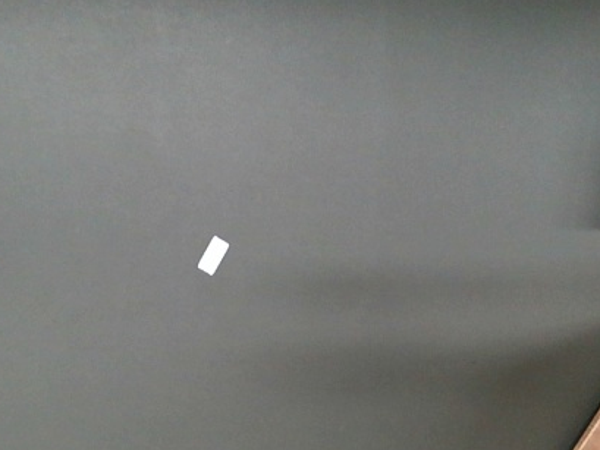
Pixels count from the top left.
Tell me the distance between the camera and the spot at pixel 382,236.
Roughly 56.8 centimetres from the viewpoint.
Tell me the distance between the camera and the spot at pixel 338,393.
Roughly 59.5 centimetres from the viewpoint.
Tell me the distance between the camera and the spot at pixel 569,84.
Roughly 55.1 centimetres from the viewpoint.
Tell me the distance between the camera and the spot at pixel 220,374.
Roughly 58.2 centimetres from the viewpoint.
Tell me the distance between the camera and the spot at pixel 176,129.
Roughly 53.9 centimetres from the viewpoint.
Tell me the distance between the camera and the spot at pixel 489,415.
Roughly 61.2 centimetres from the viewpoint.
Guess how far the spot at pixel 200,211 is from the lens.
Depth: 55.4 centimetres.
